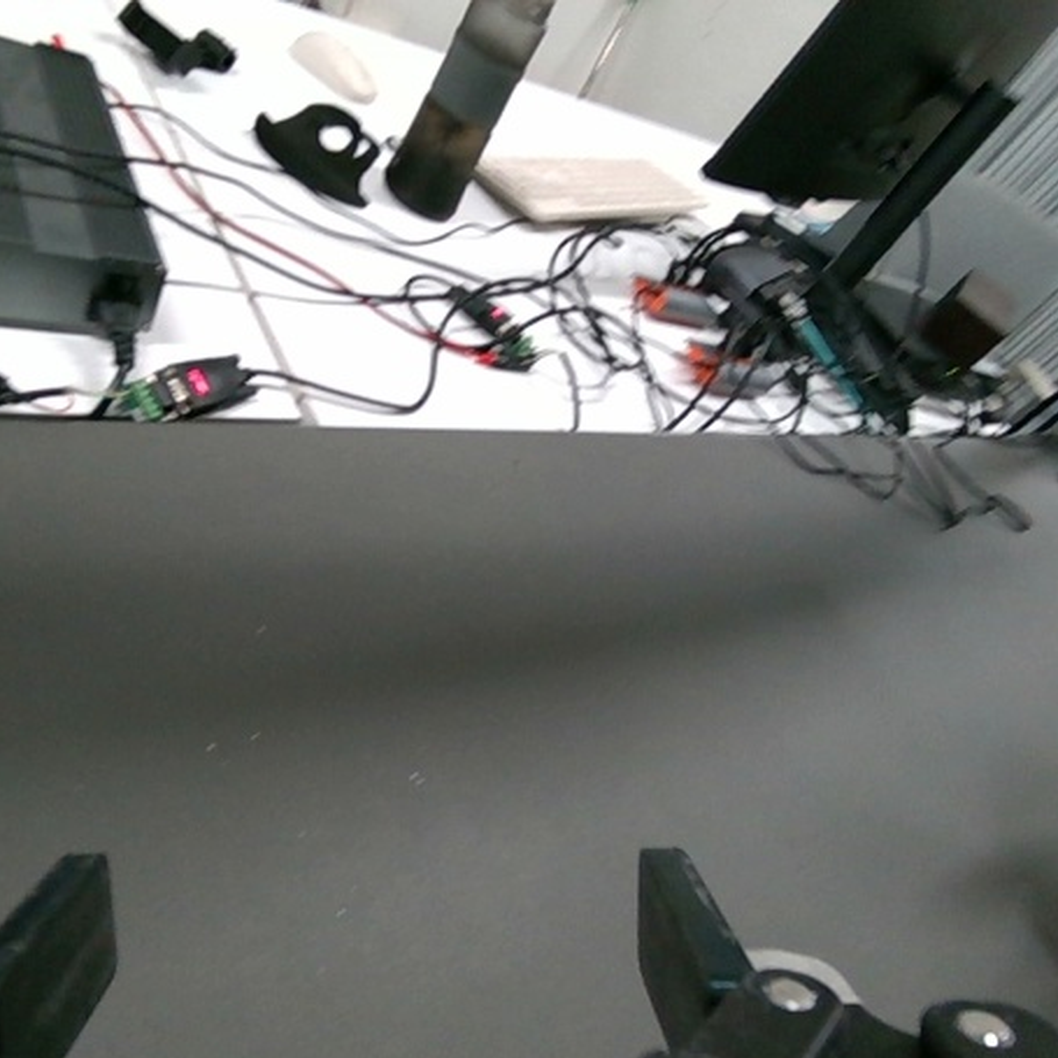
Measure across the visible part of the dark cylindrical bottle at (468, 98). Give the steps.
Physical size ≈ 6.4 cm
Edge pixels: (436, 82), (500, 115)
Size in the image = √((500 − 436)² + (115 − 82)²) = 72 px
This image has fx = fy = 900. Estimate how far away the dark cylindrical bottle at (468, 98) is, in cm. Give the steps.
Depth = focal length × physical size / size in the image = 900 × 6.4 / 72 = 80.0 cm
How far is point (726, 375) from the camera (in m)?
0.93
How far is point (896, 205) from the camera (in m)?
0.98
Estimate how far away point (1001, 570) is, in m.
0.97
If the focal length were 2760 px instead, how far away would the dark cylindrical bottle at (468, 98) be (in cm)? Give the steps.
Depth = focal length × physical size / size in the image = 2760 × 6.4 / 72 = 245.3 cm
